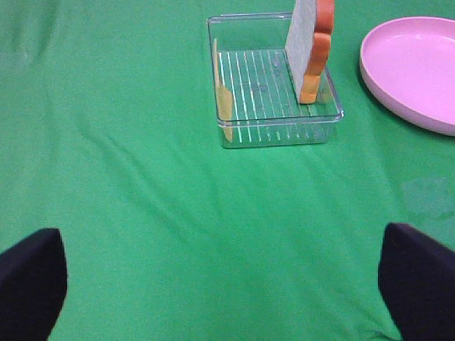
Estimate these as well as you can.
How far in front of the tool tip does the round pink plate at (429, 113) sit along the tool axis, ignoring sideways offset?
about 36.7 cm
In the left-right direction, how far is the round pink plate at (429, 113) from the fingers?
right 24.9 cm
